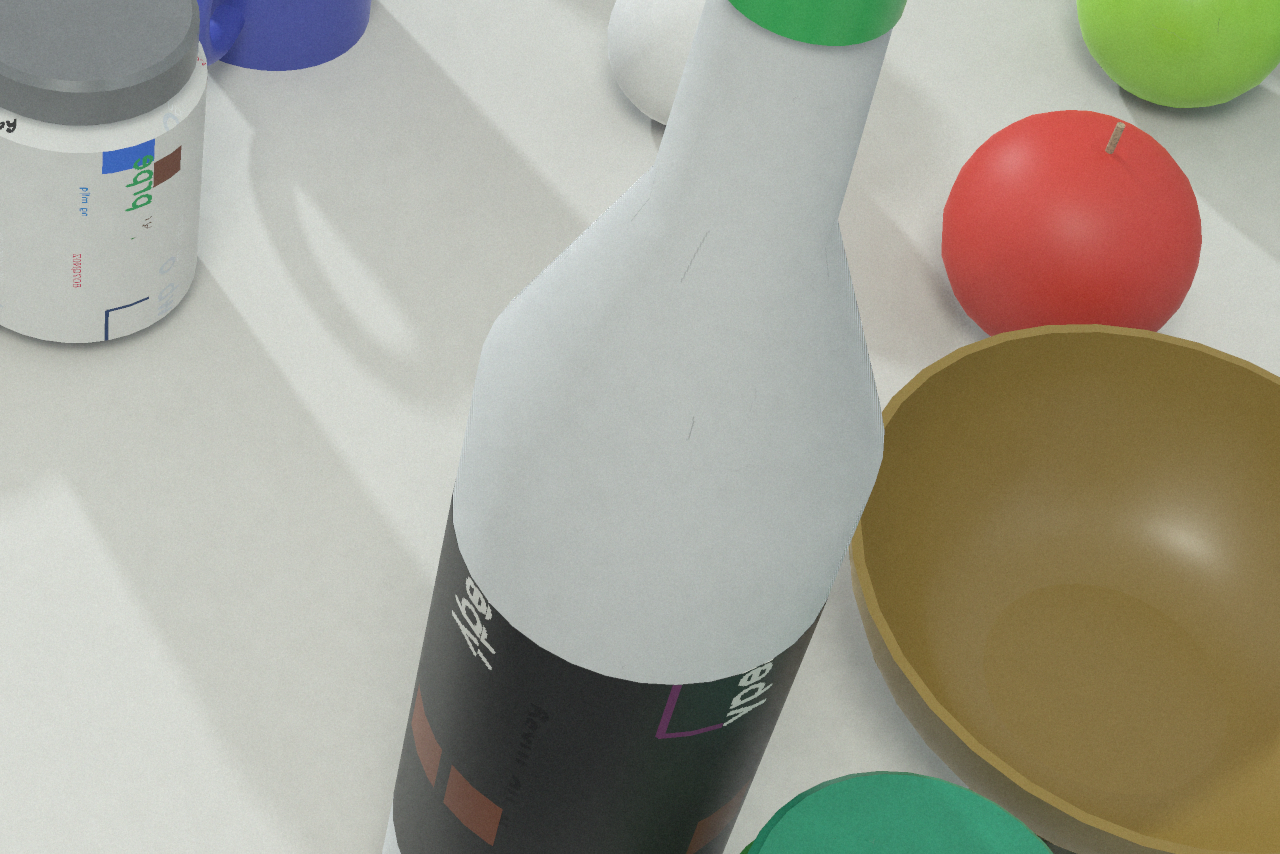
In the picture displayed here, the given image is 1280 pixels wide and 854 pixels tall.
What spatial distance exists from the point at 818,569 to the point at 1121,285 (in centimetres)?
27.9

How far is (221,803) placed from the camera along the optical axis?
0.56 metres

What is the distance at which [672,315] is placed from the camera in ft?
1.25

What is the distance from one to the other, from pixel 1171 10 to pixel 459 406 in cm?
27.9

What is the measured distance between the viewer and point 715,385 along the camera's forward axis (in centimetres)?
38.6

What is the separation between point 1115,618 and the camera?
65.0cm

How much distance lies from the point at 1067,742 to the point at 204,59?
29.3 centimetres

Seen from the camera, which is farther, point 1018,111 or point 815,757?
point 1018,111

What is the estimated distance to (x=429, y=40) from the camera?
0.76 meters

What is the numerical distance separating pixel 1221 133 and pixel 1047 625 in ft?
0.80

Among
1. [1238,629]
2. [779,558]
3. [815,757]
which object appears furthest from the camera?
[1238,629]

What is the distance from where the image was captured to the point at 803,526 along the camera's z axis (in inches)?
15.95

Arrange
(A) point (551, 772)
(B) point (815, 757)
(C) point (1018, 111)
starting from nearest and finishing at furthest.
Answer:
(A) point (551, 772) < (B) point (815, 757) < (C) point (1018, 111)

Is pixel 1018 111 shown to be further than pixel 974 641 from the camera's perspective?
Yes

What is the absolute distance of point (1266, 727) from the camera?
0.63m

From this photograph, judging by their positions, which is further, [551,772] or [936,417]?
[936,417]

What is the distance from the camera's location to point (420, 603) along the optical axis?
2.016ft

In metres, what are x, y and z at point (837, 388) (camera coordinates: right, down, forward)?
(0.034, -0.007, 0.399)

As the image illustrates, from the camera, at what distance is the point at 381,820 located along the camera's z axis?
570mm

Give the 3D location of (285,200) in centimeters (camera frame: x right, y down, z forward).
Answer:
(-10.7, -6.8, 70.2)

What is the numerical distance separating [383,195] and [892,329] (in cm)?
16.1

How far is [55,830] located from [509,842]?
0.445 ft

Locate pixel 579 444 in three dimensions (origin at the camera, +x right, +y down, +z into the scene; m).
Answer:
(-0.010, 0.003, 0.396)
